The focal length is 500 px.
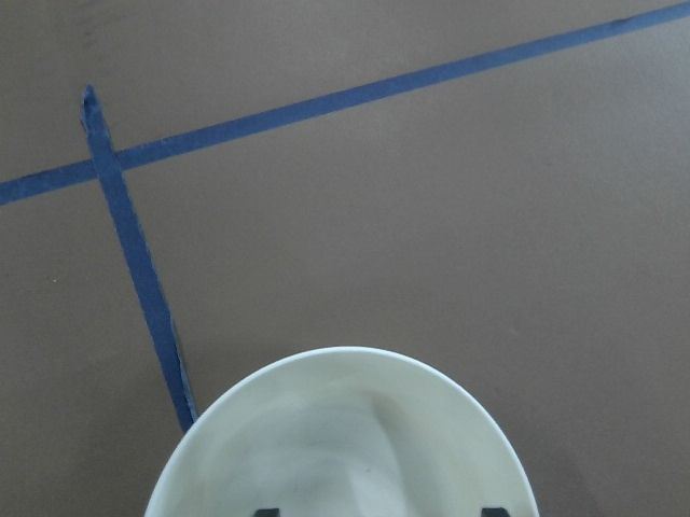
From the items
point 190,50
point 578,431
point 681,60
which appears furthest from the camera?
point 681,60

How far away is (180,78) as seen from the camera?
0.775 ft

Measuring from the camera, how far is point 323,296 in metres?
0.22

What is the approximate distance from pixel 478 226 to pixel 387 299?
59mm

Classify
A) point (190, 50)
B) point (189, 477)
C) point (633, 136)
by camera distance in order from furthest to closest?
1. point (633, 136)
2. point (190, 50)
3. point (189, 477)

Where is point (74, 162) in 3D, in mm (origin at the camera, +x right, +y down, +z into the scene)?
(-116, -43, 215)

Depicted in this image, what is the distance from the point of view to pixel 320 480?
0.19 metres

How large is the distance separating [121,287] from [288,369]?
0.08m

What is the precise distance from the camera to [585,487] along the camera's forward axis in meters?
0.21

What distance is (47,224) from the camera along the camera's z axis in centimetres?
20.6

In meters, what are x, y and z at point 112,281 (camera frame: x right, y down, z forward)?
(-0.094, 0.008, 0.203)

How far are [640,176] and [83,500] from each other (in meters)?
0.29

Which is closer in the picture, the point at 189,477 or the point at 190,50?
the point at 189,477

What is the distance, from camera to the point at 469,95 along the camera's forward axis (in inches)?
10.31

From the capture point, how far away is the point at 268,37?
0.826ft

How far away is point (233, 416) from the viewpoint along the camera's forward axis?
6.70 inches

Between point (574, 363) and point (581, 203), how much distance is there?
8.2 centimetres

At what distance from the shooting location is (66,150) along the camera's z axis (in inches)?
8.51

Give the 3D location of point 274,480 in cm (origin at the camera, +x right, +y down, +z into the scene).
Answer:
(-2.7, 8.3, 18.9)

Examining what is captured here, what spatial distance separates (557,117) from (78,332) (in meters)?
0.25

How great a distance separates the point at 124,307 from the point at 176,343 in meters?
0.03

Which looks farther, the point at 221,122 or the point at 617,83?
the point at 617,83
